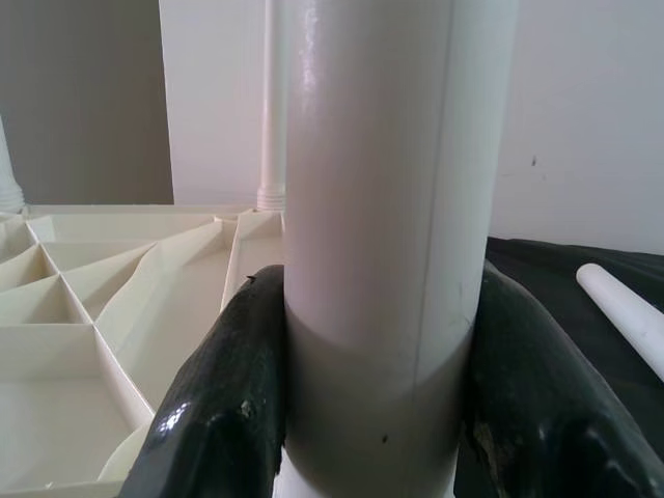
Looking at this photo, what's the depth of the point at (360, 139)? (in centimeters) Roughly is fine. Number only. 6
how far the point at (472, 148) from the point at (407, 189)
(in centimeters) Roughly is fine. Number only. 1
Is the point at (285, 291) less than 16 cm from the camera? yes
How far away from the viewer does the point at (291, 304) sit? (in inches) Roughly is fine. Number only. 3
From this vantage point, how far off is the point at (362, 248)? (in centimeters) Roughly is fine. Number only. 6
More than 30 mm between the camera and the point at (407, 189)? yes
